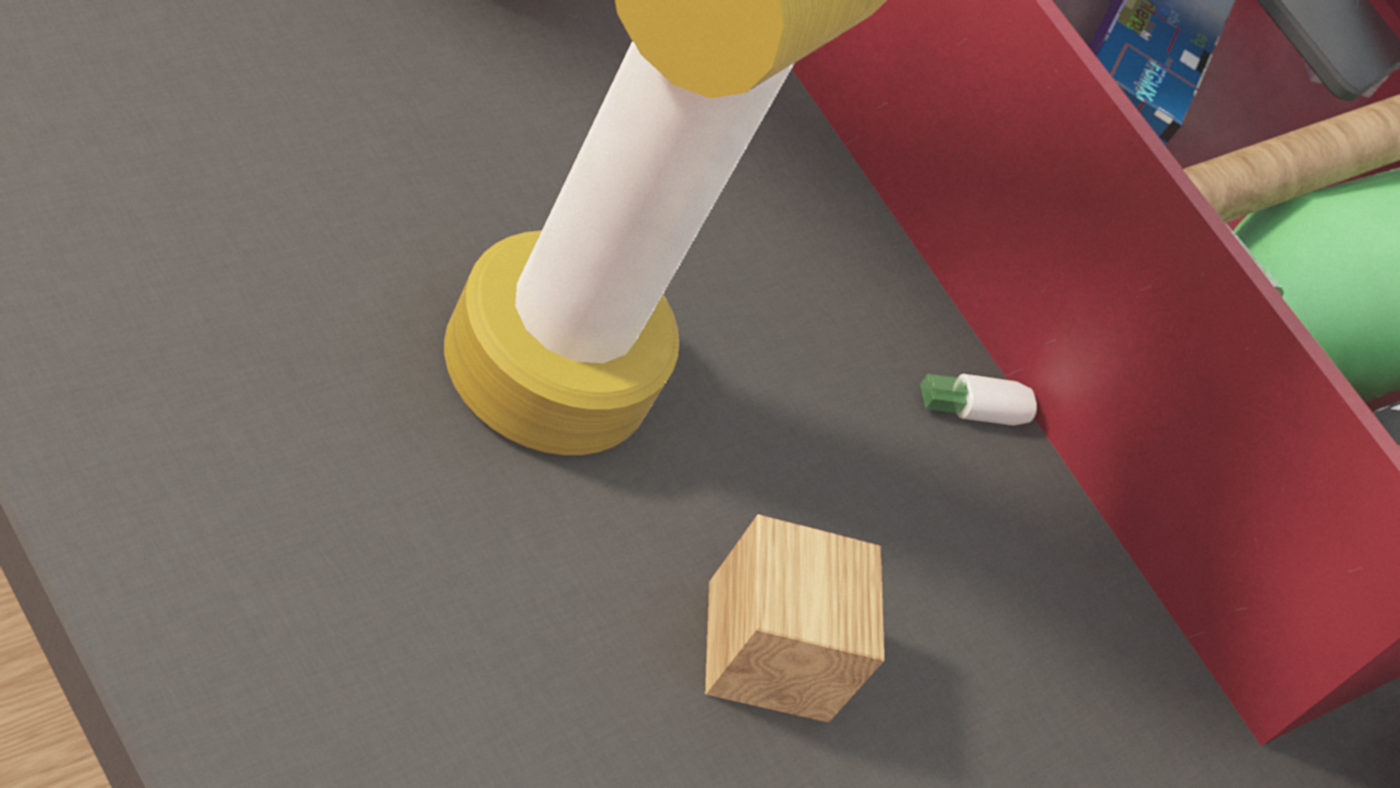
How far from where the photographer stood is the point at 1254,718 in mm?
707

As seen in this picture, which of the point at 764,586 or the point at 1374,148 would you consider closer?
the point at 764,586

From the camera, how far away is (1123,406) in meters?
0.72

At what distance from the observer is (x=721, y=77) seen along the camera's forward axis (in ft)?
1.75

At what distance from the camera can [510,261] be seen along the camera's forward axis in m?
0.66

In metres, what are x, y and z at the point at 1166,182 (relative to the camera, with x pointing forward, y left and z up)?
(0.686, -0.162, 0.073)

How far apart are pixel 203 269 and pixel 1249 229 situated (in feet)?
1.33

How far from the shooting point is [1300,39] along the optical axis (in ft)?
2.77

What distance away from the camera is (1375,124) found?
78.3 cm

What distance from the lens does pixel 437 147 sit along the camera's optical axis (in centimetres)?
73.1

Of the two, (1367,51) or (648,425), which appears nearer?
(648,425)

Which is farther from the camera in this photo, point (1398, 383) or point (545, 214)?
point (1398, 383)

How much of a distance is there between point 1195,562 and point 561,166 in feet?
0.91

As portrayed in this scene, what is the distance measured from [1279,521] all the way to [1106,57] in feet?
0.84

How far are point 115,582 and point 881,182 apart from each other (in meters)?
0.36

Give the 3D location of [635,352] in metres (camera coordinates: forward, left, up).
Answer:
(0.660, 0.022, 0.014)

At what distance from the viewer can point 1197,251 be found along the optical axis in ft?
2.24
